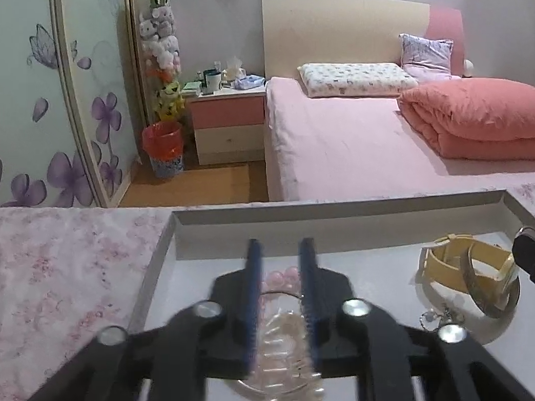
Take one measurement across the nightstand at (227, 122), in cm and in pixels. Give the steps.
Physical span ≈ 45.9 cm
Edge pixels: (225, 88), (231, 162)
Span in pixels = √((231 − 225)² + (162 − 88)²) = 74 px
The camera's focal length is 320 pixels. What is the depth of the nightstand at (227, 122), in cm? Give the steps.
Distance from the camera = focal length × physical span / span in pixels = 320 × 45.9 / 74 = 198.5 cm
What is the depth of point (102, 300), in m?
0.207
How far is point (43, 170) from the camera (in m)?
0.993
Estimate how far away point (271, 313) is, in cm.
19.9
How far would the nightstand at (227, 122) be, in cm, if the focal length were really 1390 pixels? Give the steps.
Distance from the camera = focal length × physical span / span in pixels = 1390 × 45.9 / 74 = 862.2 cm
